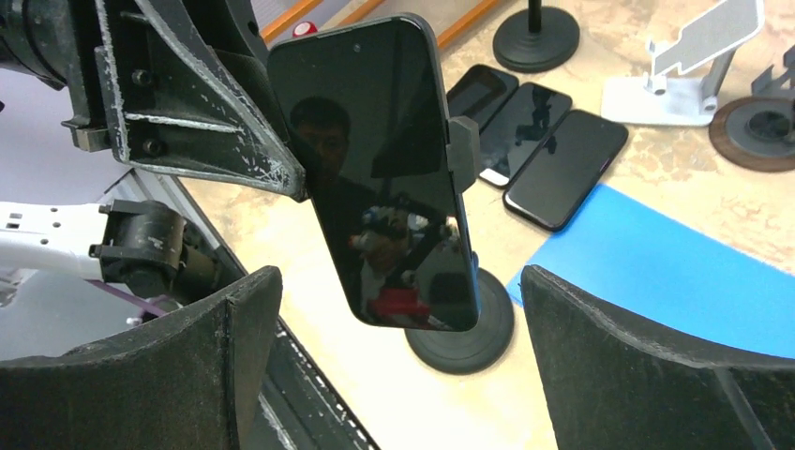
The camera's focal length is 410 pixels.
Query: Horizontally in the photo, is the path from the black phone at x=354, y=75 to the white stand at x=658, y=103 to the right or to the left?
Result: right
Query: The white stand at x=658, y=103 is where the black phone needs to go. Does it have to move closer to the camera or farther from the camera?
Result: farther
